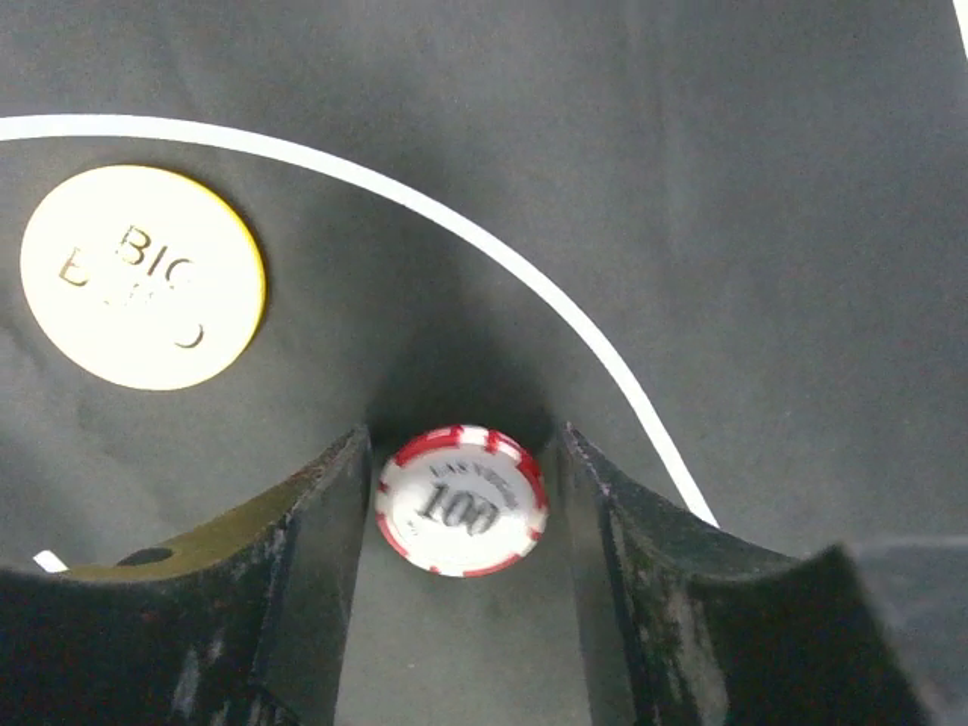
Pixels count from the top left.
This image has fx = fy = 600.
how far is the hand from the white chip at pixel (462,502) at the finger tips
about 1.4 centimetres
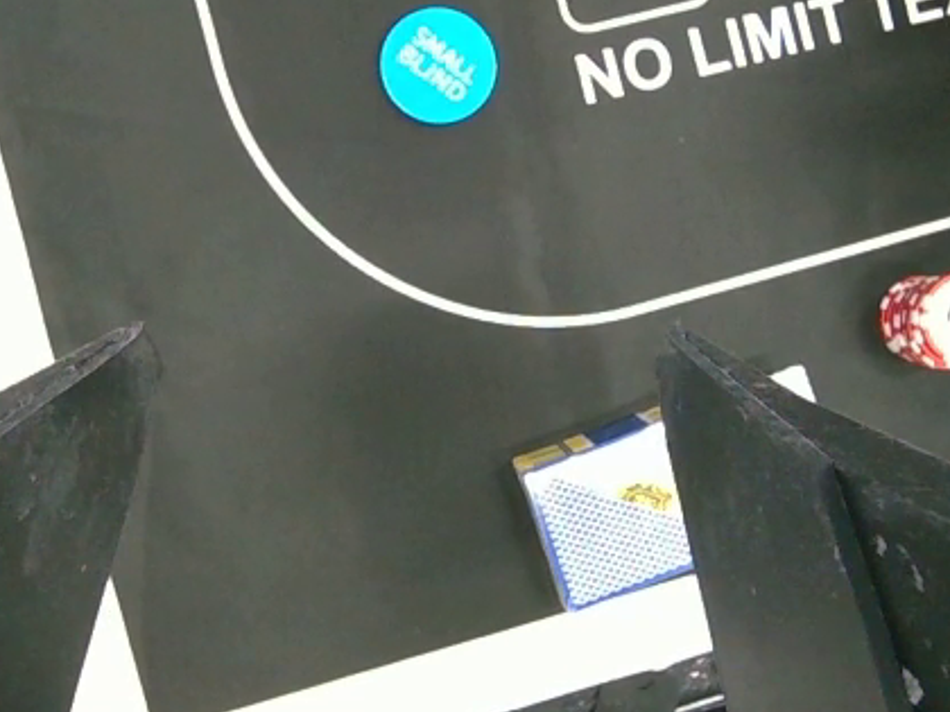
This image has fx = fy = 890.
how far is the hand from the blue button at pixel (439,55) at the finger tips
about 25.5 centimetres
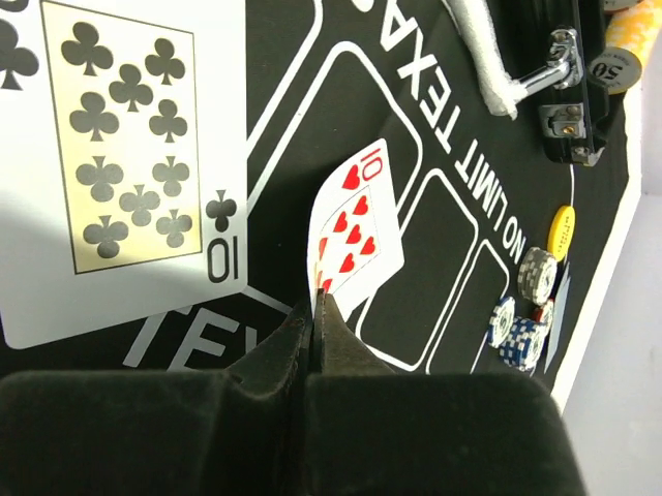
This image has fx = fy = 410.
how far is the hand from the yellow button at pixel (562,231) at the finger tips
about 28.8 centimetres
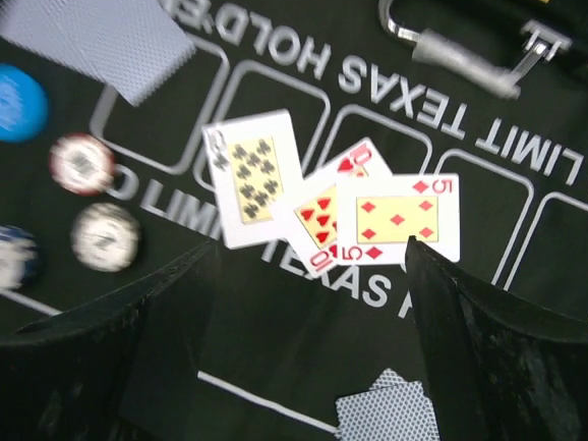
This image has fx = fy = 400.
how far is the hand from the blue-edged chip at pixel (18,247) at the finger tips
about 23.6 centimetres
